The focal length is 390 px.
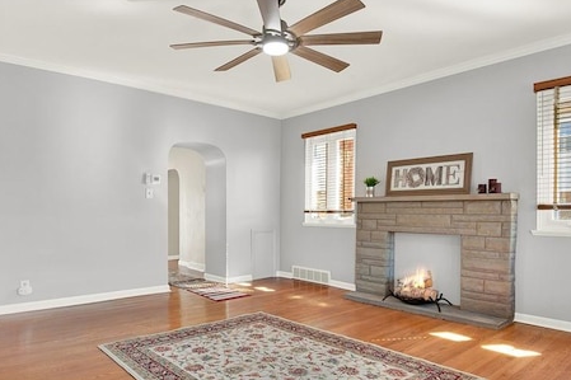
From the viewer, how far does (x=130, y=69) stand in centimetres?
491

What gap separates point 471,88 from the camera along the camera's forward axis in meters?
4.61

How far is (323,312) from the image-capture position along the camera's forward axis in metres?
4.51

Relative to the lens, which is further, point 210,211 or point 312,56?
point 210,211

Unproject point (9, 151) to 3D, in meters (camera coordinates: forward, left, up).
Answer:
(4.46, 3.06, 0.41)

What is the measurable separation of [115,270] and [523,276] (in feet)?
15.9

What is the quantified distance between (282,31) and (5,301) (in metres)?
4.17

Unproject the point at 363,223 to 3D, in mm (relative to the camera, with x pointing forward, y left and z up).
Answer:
(5434, -1074, -466)

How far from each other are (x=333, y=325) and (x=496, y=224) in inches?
79.4

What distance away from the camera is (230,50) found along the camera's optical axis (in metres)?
4.31

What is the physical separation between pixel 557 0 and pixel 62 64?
5.02m

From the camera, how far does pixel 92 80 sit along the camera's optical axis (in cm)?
504

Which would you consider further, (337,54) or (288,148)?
(288,148)

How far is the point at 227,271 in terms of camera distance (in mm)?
6297

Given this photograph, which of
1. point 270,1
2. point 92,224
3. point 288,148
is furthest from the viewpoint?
point 288,148

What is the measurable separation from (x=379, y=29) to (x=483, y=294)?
292 centimetres

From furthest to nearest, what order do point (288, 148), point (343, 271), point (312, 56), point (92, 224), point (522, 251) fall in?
1. point (288, 148)
2. point (343, 271)
3. point (92, 224)
4. point (522, 251)
5. point (312, 56)

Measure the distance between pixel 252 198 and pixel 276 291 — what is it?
1.74m

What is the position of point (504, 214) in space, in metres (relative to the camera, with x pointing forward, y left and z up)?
(4.07, -2.27, -0.26)

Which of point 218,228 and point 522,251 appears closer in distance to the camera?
point 522,251

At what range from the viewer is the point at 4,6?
3430mm

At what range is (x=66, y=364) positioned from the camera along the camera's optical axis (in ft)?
9.70

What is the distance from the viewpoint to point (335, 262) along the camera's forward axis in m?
6.03
